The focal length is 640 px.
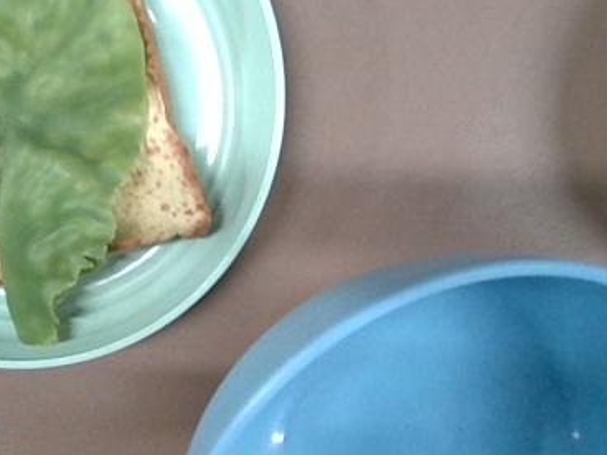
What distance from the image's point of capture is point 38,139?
214 mm

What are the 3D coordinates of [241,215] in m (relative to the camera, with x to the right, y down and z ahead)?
(-0.024, -0.004, 0.240)

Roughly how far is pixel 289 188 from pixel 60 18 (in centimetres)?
10.7

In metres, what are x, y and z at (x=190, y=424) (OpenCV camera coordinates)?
(-0.049, 0.085, 0.267)

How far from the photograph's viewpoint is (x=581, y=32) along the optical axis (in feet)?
0.89

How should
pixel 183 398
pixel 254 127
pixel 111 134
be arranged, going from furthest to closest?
pixel 183 398
pixel 254 127
pixel 111 134

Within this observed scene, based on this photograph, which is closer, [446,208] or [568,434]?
[568,434]

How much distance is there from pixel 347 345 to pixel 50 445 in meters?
0.16

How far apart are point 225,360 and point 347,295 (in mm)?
141

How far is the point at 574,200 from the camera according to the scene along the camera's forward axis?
0.28 metres

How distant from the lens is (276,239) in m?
0.27

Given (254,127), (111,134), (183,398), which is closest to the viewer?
(111,134)

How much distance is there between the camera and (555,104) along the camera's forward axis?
0.28 metres

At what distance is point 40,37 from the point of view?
0.21m

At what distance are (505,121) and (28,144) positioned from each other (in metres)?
0.18

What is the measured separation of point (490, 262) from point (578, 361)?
6.6 cm

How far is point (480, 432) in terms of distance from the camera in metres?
0.19

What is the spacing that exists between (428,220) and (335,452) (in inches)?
4.63

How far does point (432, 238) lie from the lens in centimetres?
27.4

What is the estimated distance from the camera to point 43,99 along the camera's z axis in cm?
21.5

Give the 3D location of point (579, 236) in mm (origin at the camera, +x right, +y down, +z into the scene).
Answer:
(114, 5, 282)

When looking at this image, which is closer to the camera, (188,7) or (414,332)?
(414,332)
